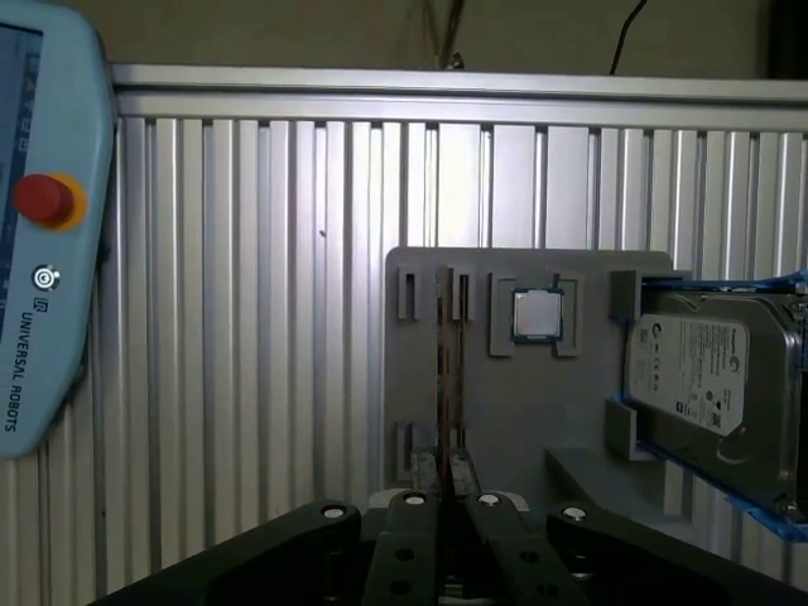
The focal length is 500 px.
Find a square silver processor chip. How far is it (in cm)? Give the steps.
Pixel: (537, 313)
Opposite edges: (537, 289), (537, 340)
Span in the image = 340 − 289 = 51 px
Actual span ≈ 3.5 cm
Distance from the camera = focal length × actual span / span in the image = 500 × 3.5 / 51 = 34.3 cm
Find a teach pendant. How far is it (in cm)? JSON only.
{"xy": [38, 253], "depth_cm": 31.8}
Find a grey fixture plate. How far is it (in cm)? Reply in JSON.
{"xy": [505, 417], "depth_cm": 35.7}
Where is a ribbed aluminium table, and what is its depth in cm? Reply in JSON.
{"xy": [253, 316], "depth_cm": 35.6}
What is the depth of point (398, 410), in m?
0.356
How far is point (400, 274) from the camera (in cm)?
32.9
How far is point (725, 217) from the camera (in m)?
0.364
